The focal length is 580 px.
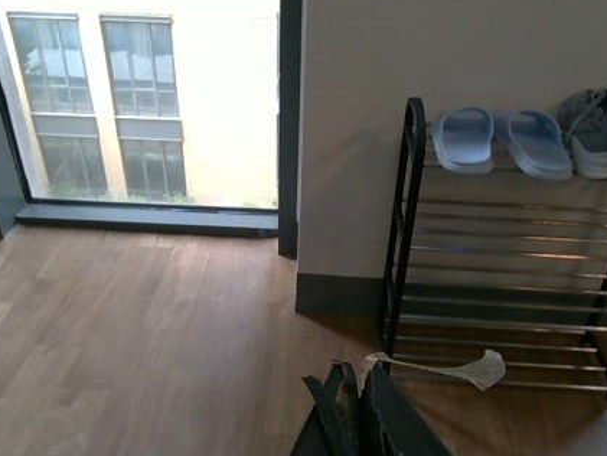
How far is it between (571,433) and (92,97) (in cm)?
138.9

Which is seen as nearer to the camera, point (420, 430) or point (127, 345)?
point (420, 430)

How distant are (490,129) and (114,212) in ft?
3.703

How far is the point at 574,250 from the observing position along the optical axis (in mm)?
1167

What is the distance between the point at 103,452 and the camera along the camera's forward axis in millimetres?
938

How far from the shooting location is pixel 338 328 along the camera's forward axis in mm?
1240

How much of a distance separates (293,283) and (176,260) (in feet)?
1.034

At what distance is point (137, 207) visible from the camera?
5.594ft

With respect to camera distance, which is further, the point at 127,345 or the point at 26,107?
the point at 26,107

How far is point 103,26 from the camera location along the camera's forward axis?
1476 millimetres

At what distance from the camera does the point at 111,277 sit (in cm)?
139.4

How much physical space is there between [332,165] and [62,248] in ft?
2.699

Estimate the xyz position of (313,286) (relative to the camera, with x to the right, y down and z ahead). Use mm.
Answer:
(22, 128, 1253)

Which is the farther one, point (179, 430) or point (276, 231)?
point (276, 231)

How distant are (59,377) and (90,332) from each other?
0.448 feet

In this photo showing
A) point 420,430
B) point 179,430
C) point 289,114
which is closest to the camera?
point 420,430

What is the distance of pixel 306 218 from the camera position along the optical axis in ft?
3.749

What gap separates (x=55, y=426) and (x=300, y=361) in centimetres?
46.4

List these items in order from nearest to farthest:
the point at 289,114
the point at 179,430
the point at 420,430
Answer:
the point at 420,430
the point at 179,430
the point at 289,114

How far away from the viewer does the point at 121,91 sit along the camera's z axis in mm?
1556

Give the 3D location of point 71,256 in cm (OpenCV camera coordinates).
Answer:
(-59.9, 7.3, 147.7)

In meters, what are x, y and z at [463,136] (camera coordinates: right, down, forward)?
(0.263, -0.150, 0.953)

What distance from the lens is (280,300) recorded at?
4.354ft
